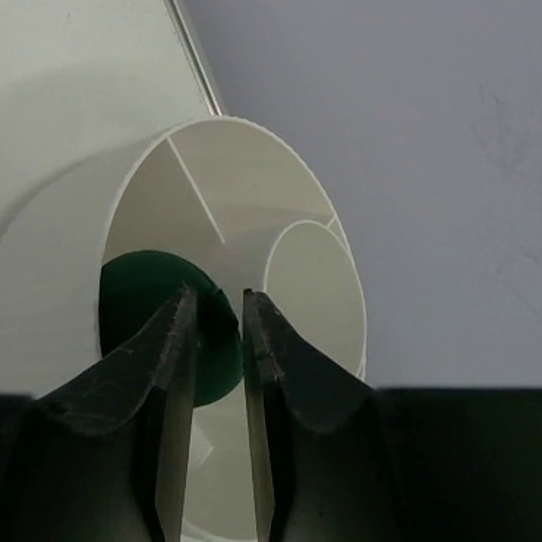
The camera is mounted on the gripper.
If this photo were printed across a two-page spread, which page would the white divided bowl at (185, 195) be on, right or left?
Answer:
left
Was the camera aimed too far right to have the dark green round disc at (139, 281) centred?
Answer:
yes
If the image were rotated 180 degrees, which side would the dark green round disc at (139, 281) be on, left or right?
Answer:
right
